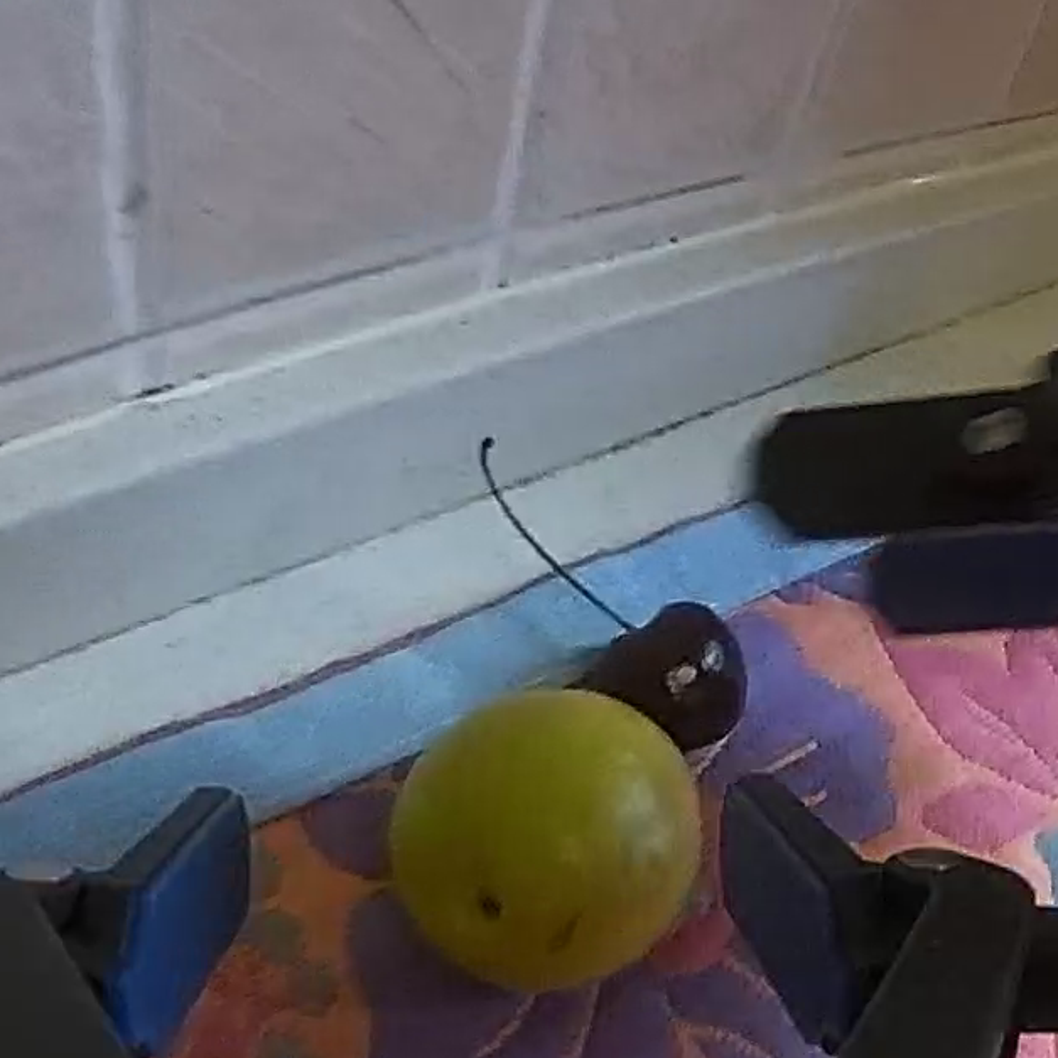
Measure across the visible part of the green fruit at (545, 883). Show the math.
True span ≈ 4.6 cm
Opposite edges: (545, 690), (545, 989)
Span in the image = 989 − 690 = 299 px
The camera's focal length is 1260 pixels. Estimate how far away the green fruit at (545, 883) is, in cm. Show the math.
Distance from the camera = focal length × true span / span in the image = 1260 × 4.6 / 299 = 19.4 cm
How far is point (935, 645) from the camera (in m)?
0.254
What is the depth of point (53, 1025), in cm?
7.5
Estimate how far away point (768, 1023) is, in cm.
20.0
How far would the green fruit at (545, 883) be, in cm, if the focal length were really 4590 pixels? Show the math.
Distance from the camera = focal length × true span / span in the image = 4590 × 4.6 / 299 = 70.6 cm
